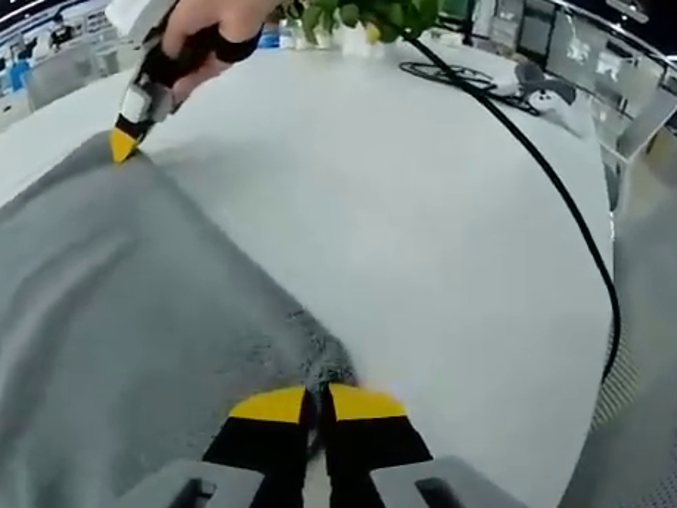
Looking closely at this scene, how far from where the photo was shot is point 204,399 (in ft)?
0.364

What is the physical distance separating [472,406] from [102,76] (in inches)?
108.49

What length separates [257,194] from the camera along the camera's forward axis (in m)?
0.222

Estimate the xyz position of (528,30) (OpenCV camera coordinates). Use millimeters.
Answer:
(3447, -3936, 3714)

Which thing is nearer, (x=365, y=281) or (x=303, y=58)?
(x=365, y=281)

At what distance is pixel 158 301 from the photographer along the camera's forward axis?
0.451 ft

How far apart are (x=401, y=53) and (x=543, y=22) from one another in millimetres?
5622

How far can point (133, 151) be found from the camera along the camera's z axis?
0.240 metres

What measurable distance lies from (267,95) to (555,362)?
439 millimetres

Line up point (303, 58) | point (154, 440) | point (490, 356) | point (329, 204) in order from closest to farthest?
point (154, 440) < point (490, 356) < point (329, 204) < point (303, 58)

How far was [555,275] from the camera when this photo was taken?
0.608 feet

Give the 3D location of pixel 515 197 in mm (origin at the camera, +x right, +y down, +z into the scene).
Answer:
(162, -51, 250)

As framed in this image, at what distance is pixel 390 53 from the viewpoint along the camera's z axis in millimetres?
719

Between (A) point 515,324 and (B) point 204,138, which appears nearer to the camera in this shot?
(A) point 515,324

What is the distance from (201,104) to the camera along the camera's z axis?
36.9cm

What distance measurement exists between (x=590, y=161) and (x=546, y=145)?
96 millimetres

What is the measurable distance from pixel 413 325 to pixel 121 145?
27.4cm

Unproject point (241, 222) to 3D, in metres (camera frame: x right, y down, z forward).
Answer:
(-0.065, -0.021, 0.200)

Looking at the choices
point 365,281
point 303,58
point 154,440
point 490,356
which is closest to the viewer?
point 154,440

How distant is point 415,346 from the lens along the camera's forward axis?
146mm

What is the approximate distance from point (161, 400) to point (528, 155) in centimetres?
42.0

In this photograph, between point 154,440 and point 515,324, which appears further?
point 515,324

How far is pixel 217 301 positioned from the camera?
14.3cm
